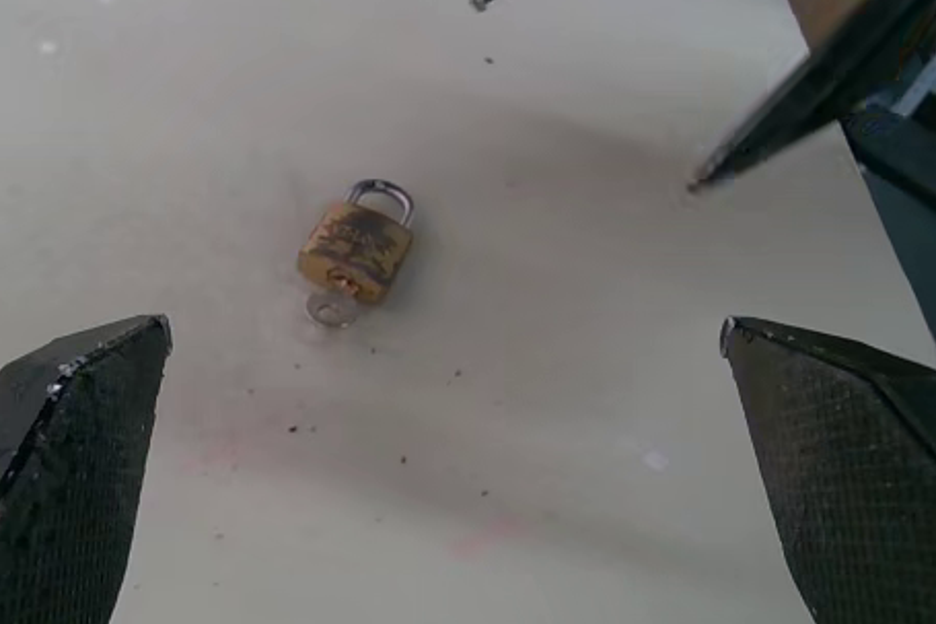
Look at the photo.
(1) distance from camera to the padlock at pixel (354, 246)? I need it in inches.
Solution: 7.9 inches
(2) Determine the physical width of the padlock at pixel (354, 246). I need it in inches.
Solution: 0.9 inches
